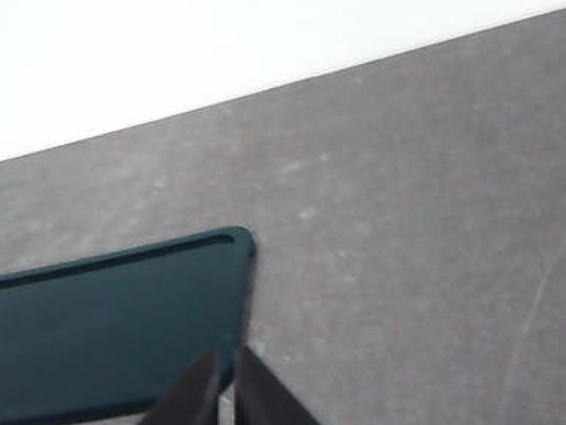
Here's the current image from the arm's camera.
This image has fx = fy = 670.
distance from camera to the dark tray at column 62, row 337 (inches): 17.2
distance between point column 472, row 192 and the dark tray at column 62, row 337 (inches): 11.3
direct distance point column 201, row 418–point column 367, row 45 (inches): 25.2
